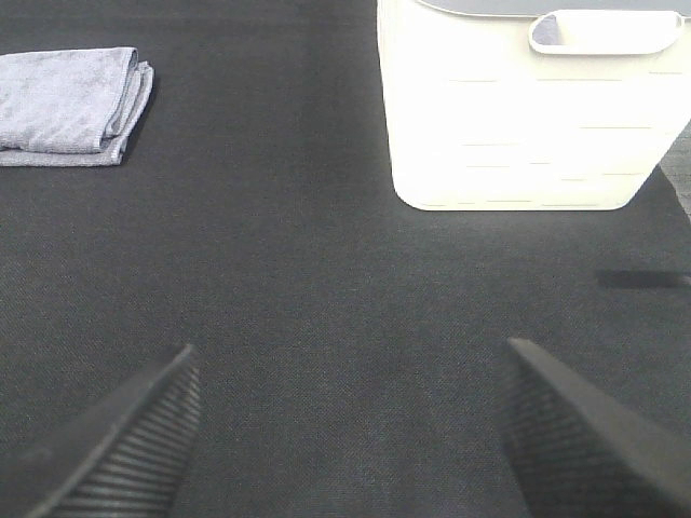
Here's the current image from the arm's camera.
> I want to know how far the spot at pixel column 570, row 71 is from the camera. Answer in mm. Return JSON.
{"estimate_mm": 350}
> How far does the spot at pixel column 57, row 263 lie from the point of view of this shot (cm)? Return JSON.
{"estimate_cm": 42.5}
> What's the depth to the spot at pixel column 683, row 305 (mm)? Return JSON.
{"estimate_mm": 416}
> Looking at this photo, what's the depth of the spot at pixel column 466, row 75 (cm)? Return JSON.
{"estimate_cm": 35.3}
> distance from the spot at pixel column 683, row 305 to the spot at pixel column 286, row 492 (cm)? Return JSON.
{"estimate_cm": 32.3}
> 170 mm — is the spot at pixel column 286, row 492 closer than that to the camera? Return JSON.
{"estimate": false}
